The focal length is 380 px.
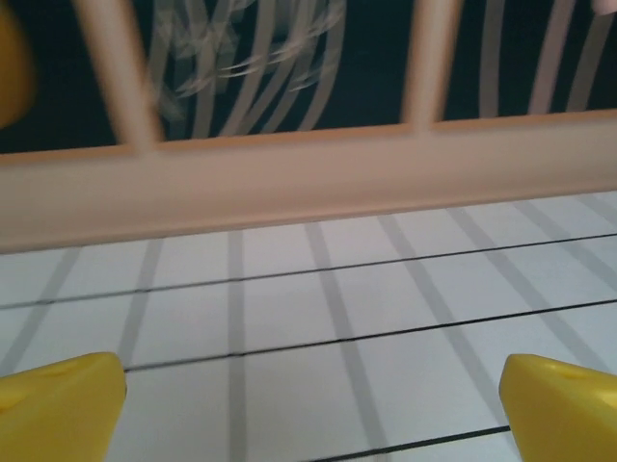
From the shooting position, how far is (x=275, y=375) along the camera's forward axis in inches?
12.64

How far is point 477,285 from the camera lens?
40.6 cm

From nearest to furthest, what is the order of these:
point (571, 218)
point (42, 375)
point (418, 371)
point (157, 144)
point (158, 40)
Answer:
point (42, 375)
point (418, 371)
point (158, 40)
point (157, 144)
point (571, 218)

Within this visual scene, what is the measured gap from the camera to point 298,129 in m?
0.476

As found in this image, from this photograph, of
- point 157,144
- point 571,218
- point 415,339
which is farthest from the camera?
point 571,218

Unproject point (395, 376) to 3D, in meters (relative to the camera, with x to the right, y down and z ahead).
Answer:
(0.075, 0.120, 0.318)

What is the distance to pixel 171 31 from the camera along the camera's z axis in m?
0.396

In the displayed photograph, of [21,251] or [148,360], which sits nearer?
[148,360]

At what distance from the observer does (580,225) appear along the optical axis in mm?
490

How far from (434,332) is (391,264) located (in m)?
0.103

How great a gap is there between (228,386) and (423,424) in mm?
157

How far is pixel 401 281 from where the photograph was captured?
1.355 feet

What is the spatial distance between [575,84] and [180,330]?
1.868 ft

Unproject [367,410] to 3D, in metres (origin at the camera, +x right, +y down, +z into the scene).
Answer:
(0.047, 0.138, 0.295)

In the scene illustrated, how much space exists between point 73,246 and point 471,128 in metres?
0.541

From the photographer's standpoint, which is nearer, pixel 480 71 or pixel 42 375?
pixel 42 375

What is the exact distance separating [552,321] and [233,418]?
12.02 inches

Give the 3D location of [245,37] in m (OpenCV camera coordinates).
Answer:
(-0.066, -0.212, 0.409)

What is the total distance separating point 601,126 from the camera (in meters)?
0.536

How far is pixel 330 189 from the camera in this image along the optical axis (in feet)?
1.736

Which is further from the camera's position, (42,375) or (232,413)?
(232,413)

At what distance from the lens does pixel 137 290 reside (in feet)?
1.352

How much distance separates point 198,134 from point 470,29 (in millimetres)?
343
